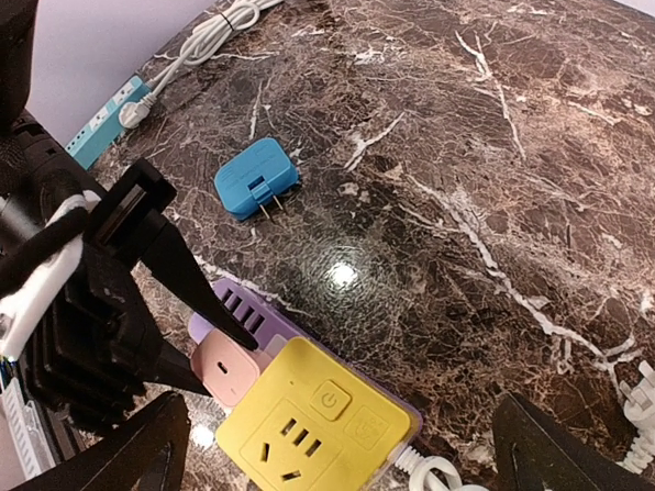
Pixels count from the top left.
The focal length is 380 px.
Pulled directly away from the camera, would the yellow cube adapter at (311,430) lead the way ahead of the light blue charger at (250,182)?
A. yes B. no
B
To get the yellow cube adapter at (311,430) sharp after focusing on the light blue charger at (250,182), would the focus have to move farther out?
A. yes B. no
B
